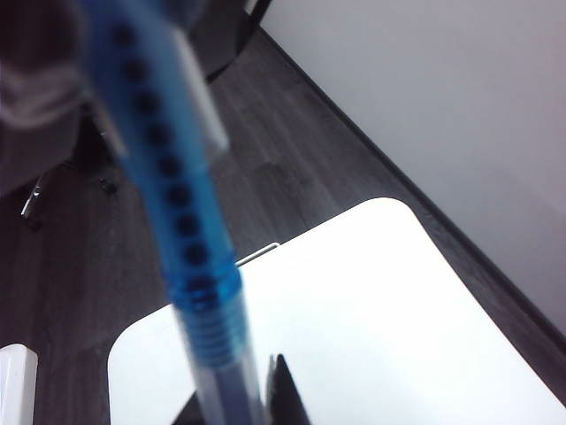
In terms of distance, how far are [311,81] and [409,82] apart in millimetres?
980

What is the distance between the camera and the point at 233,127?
6.705 ft

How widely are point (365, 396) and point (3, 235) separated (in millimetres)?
2368

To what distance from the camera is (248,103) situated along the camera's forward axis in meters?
2.15

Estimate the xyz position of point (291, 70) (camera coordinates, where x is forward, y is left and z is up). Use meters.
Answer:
(2.208, -0.018, 0.771)

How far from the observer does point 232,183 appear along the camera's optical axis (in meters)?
1.78

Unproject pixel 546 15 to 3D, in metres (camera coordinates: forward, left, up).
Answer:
(0.646, -0.417, 0.315)

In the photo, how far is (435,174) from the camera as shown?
1.26 m

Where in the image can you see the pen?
(189, 257)

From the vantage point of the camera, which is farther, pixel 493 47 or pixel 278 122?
pixel 278 122

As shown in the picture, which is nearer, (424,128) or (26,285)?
(424,128)

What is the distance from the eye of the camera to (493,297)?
1164 mm

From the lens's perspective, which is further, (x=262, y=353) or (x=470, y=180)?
(x=470, y=180)

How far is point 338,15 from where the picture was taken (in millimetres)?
1413

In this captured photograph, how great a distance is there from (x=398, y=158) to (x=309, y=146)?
0.44m

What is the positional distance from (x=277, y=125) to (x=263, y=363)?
1.58 meters

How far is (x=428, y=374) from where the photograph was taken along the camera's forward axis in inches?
15.98

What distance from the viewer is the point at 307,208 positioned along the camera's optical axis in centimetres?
154.2
